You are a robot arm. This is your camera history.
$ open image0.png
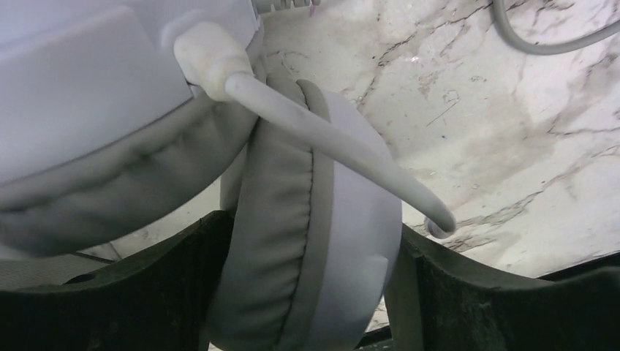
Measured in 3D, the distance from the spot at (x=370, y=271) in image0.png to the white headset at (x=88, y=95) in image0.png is nine centimetres.
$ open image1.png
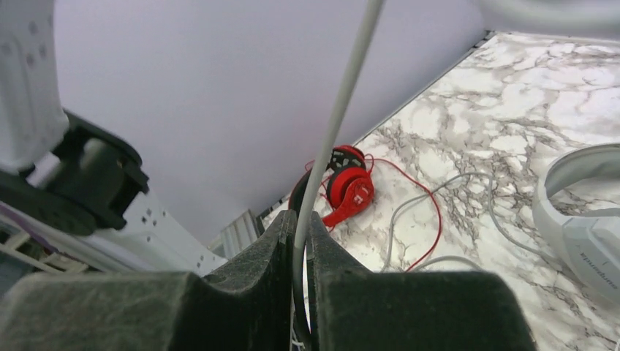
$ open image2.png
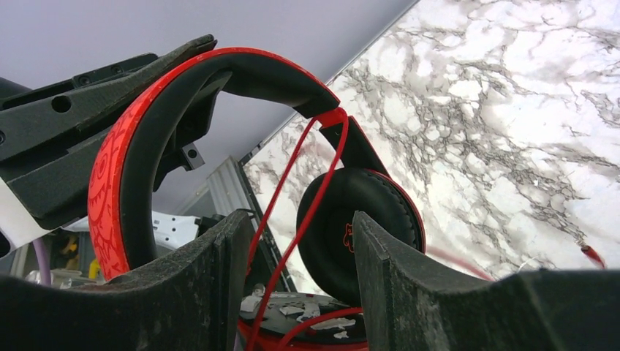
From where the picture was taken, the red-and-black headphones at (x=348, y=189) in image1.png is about fifty-five centimetres away.
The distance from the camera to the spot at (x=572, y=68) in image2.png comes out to forty-seven centimetres.
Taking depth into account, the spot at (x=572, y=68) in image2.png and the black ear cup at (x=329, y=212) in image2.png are forty-nine centimetres apart.
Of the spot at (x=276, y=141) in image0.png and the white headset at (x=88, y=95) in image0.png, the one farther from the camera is the spot at (x=276, y=141) in image0.png.
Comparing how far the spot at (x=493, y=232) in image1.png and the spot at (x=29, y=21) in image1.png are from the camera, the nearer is the spot at (x=29, y=21) in image1.png.
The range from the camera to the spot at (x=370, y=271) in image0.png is ten centimetres.
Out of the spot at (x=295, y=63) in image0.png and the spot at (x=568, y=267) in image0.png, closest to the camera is the spot at (x=295, y=63) in image0.png.
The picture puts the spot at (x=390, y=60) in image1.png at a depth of seventy-four centimetres.
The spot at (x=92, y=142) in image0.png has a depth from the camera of seven centimetres.
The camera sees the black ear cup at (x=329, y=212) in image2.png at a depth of twenty-two centimetres.
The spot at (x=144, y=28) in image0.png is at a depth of seven centimetres.
